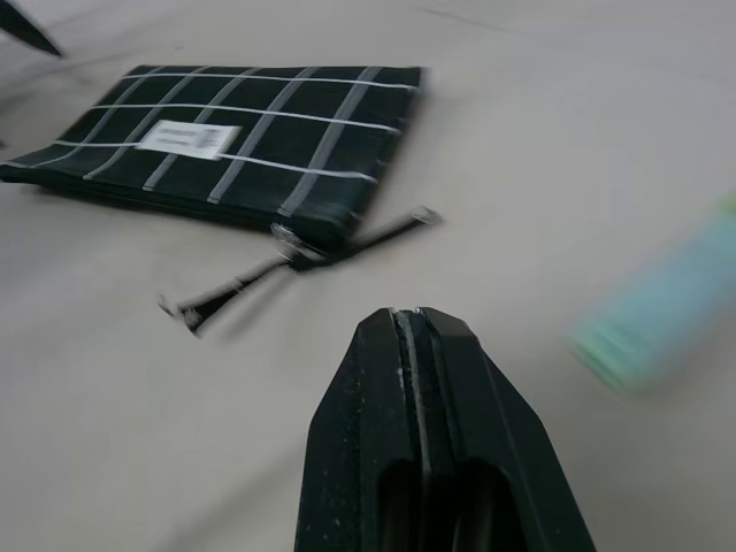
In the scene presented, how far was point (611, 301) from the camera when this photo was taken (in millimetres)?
158

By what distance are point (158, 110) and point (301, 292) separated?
0.17 metres

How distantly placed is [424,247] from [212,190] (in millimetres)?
106

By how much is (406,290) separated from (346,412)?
117 millimetres

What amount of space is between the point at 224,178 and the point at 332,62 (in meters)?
0.13

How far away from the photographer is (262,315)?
18.4cm

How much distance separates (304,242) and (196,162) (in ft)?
0.27

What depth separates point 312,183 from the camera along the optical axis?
209mm

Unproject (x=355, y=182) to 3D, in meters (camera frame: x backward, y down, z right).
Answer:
(-0.206, -0.042, -0.003)

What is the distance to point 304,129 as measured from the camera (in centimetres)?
23.5

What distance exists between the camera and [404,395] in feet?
0.21

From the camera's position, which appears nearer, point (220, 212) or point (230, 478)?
point (230, 478)

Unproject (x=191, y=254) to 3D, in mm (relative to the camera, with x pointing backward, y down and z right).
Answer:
(-213, -10, -80)

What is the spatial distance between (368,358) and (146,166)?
216 mm

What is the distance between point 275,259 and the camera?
0.661 ft

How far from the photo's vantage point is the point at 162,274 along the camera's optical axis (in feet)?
0.68

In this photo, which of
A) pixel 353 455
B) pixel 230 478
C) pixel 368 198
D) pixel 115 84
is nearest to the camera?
pixel 353 455

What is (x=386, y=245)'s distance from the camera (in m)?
0.20

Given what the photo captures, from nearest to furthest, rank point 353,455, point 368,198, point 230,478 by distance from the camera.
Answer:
1. point 353,455
2. point 230,478
3. point 368,198

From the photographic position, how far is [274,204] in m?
0.20

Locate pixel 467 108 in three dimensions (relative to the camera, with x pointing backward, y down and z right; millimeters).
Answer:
(-248, -92, 58)

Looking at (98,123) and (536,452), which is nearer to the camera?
(536,452)

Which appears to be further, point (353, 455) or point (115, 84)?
point (115, 84)
